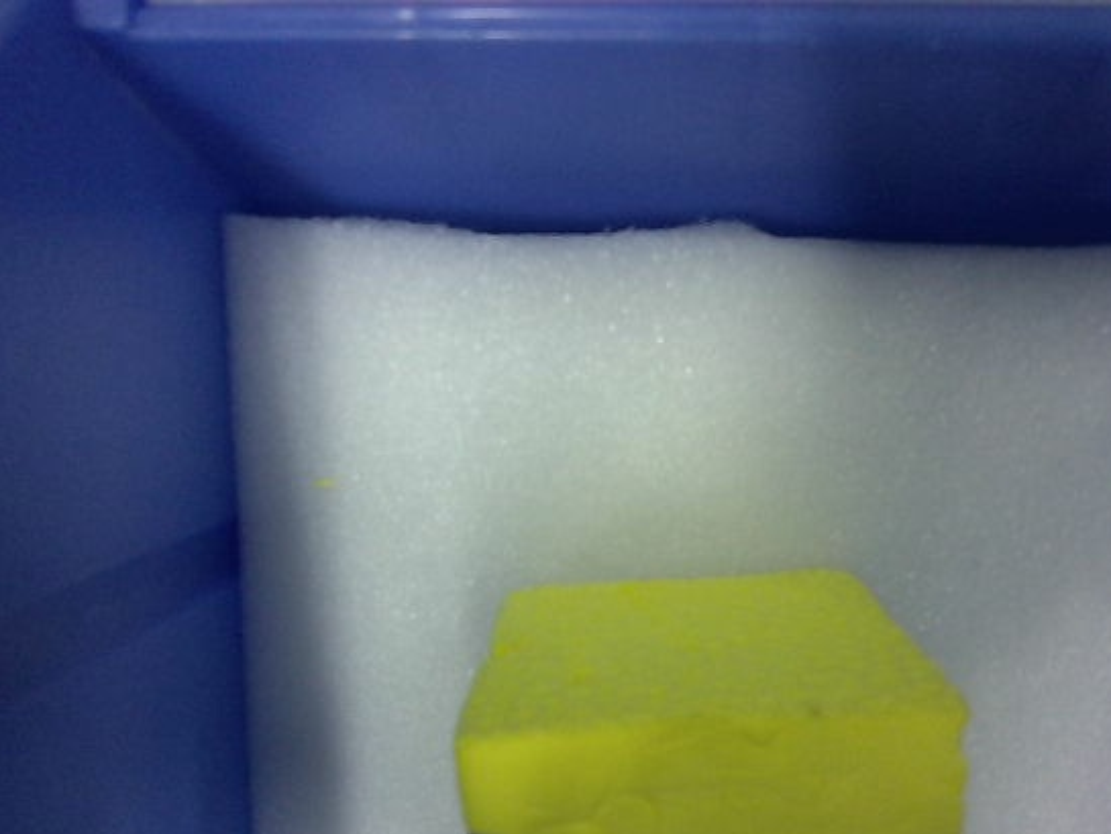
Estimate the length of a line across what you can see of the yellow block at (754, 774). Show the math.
Actual size ≈ 6.5 cm
Edge pixels: (461, 774), (963, 774)
Size in pixels = 963 − 461 = 502 px
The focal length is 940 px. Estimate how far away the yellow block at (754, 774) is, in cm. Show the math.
Distance = focal length × actual size / size in pixels = 940 × 6.5 / 502 = 12.2 cm
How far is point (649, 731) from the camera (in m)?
0.12
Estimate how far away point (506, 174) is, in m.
0.16
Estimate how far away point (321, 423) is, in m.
0.18
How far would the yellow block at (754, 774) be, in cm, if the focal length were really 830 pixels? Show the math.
Distance = focal length × actual size / size in pixels = 830 × 6.5 / 502 = 10.7 cm
